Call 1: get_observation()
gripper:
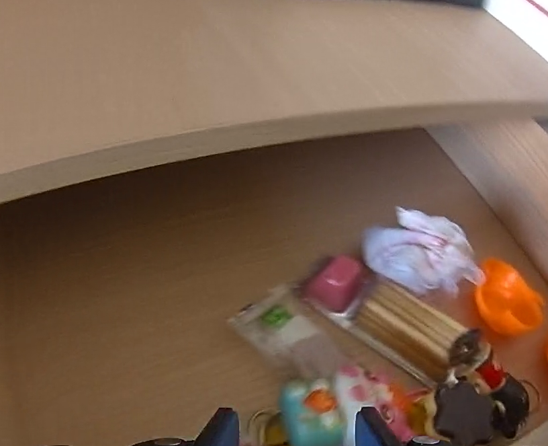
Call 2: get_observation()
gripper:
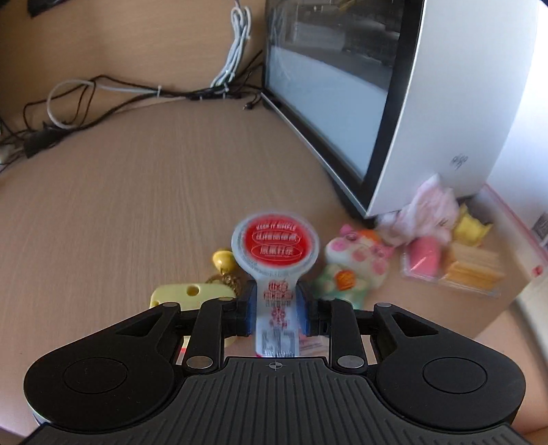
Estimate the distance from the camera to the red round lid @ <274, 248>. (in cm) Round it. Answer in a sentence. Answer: I'd estimate 15 centimetres.
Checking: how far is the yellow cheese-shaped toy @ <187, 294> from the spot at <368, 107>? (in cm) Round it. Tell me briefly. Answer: Somewhere around 19 centimetres.
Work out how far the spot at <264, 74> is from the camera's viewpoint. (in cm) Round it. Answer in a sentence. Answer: I'd say 43 centimetres.
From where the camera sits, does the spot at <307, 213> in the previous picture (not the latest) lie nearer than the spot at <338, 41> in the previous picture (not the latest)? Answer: Nope
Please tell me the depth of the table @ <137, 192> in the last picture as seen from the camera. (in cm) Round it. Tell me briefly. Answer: Depth: 25 centimetres.
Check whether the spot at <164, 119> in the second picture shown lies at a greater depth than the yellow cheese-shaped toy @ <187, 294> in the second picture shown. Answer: Yep
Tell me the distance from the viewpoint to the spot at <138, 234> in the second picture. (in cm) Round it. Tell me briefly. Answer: Estimated at 21 centimetres.
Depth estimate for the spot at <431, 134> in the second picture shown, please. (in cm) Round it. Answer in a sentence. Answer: I'd estimate 17 centimetres.
